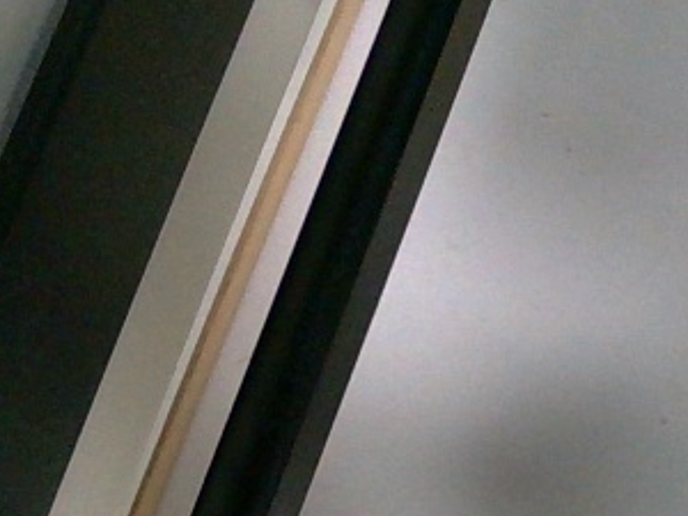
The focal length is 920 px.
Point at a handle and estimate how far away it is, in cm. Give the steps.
Pixel: (326, 322)
Opposite edges: (256, 348), (346, 383)
Size in the image = √((346 − 256)² + (383 − 348)²) = 97 px
Real size ≈ 1.0 cm
Distance from the camera = focal length × real size ÷ size in the image = 920 × 1.0 ÷ 97 = 9.5 cm
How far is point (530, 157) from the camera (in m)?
0.266
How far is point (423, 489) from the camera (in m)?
0.256
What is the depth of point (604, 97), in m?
0.265
